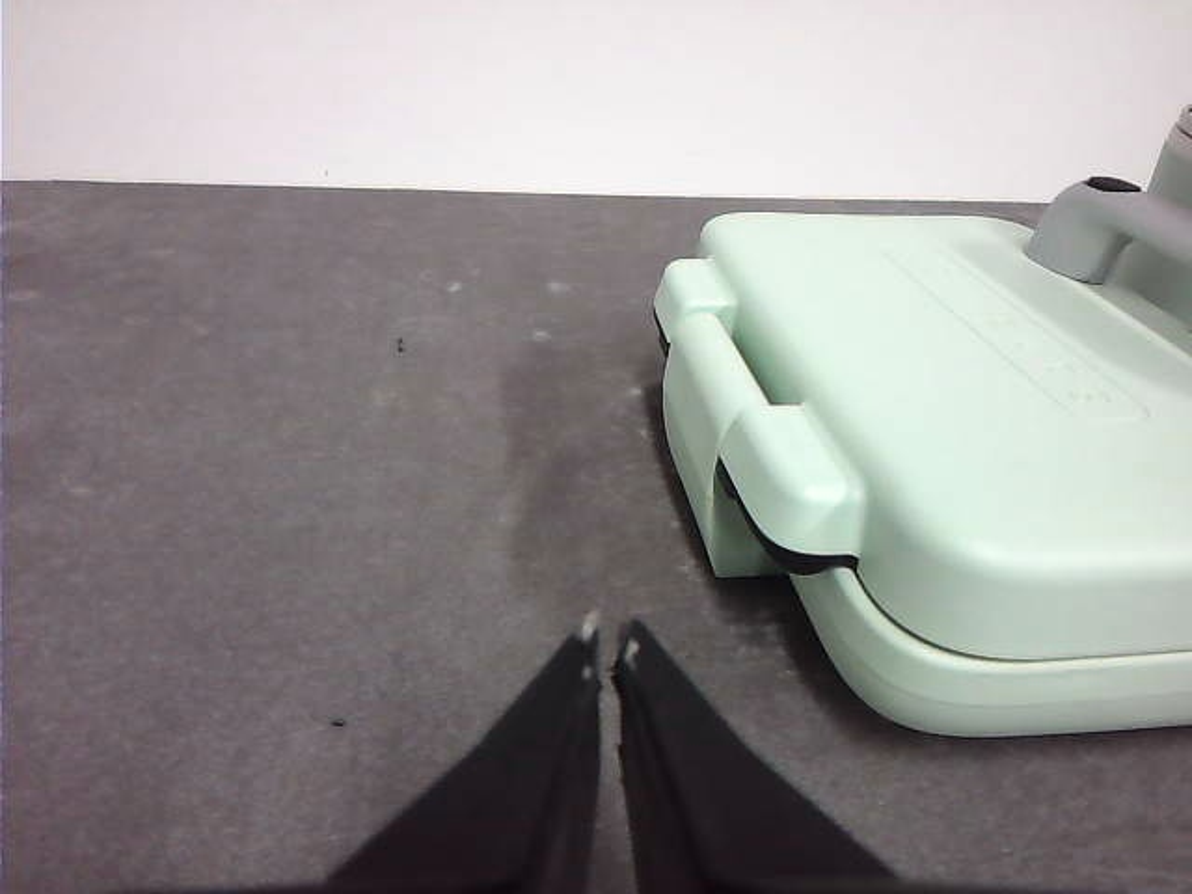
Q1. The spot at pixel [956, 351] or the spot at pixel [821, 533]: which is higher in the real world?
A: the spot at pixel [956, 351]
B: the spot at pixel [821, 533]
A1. A

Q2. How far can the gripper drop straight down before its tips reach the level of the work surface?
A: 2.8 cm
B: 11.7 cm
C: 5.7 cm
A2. B

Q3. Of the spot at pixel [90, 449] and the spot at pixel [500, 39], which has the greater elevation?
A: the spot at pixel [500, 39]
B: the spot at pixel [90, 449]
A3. A

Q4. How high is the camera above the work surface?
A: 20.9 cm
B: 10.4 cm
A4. A

